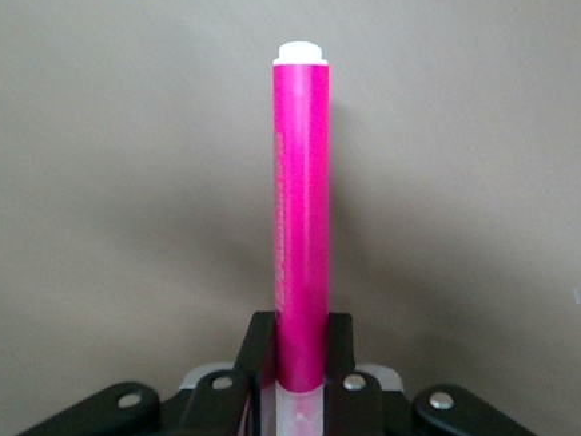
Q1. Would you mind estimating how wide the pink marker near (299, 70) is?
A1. 1.4 centimeters

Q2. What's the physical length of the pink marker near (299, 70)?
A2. 9.3 centimeters

